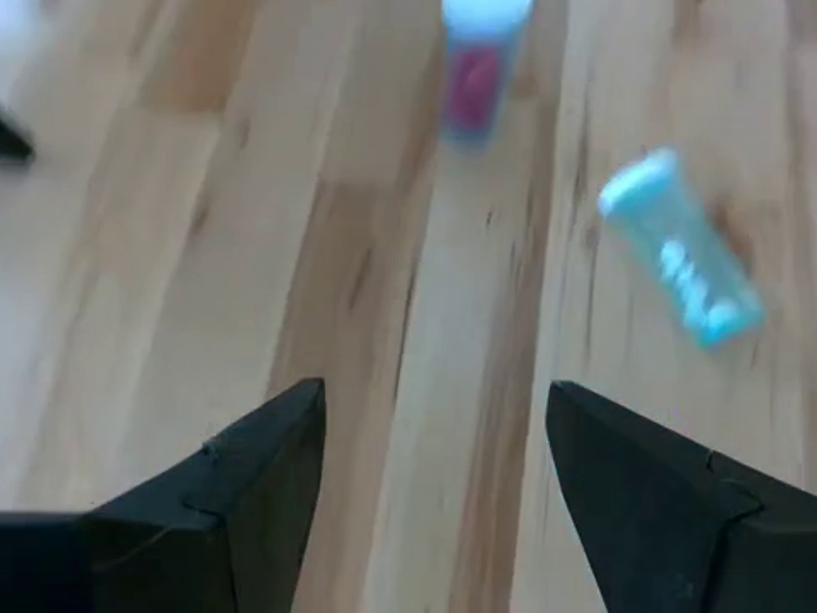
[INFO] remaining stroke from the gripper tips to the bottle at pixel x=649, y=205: 4 inches
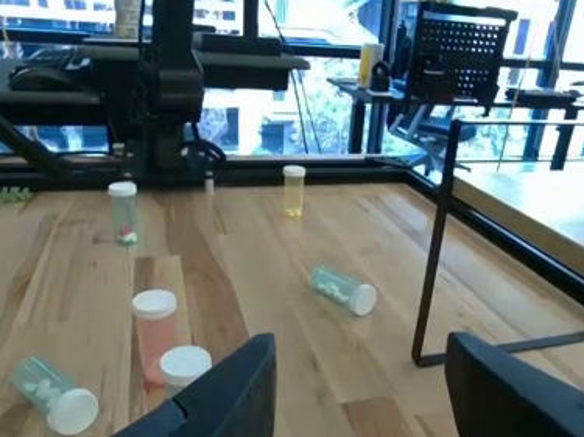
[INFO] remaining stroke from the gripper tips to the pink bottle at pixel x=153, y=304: 7 inches
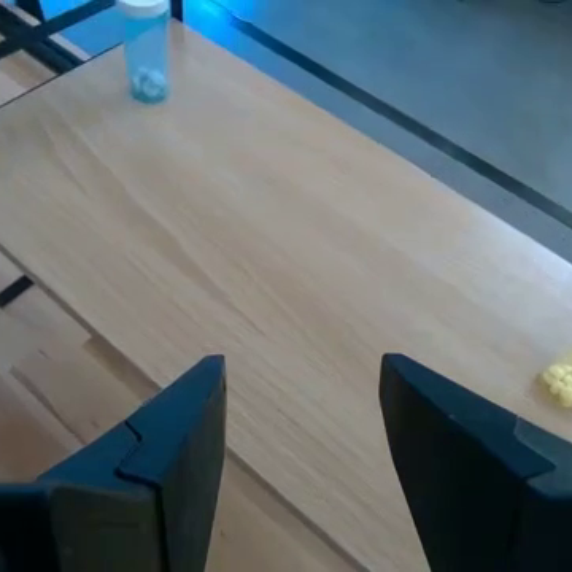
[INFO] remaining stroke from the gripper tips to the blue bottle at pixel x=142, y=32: 8 inches
